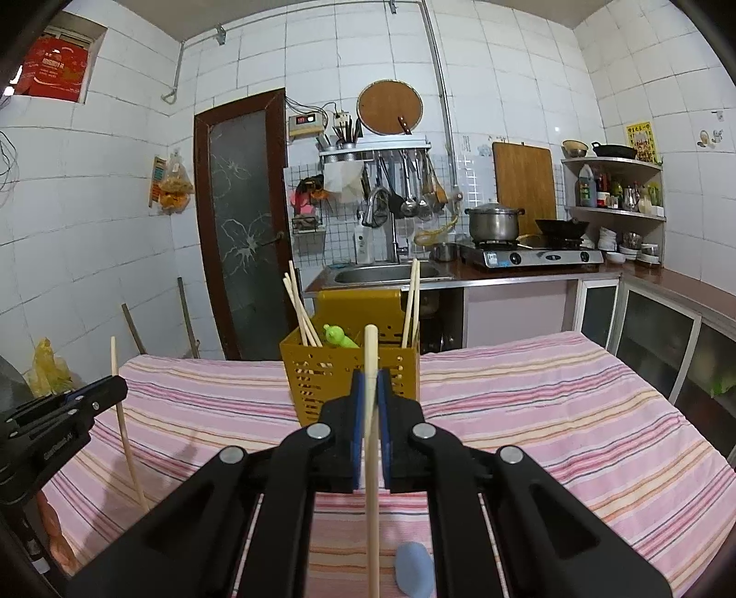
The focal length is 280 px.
(1) How far is the point at (307, 122) from where the picture was taken, in cm? Answer in JSON.
Solution: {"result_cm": 134.5}
(2) Tell me how far into the scene the point at (569, 323) sits, measured from the camera. Measure in cm. Answer in JSON.
Solution: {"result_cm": 112.3}
(3) What's the distance from my viewpoint to the point at (558, 274), in cm? Answer in JSON.
Solution: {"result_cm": 101.7}
(4) How much more remote from the camera is the point at (180, 217) than the point at (569, 284), in cm? Answer in JSON.
Solution: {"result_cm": 44.2}
(5) How far away does the point at (189, 206) sit from the point where this was shot, in cm? Answer in JSON.
Solution: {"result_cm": 151.0}
